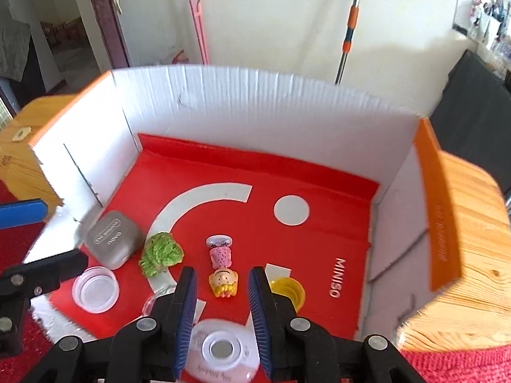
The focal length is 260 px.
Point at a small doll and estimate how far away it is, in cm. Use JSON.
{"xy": [223, 281], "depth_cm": 18.4}
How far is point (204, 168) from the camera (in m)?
0.27
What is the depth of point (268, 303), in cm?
9.0
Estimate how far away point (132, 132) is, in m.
0.27
